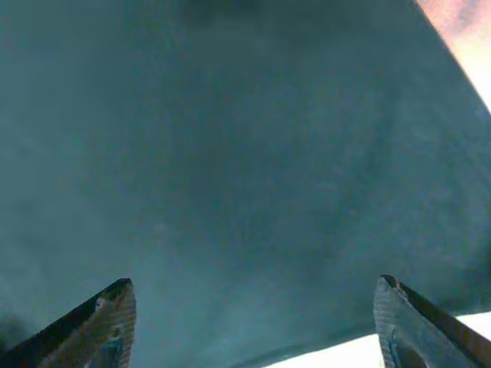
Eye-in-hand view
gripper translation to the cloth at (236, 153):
Left 1.1 centimeters, up 0.0 centimeters, forward 12.7 centimeters
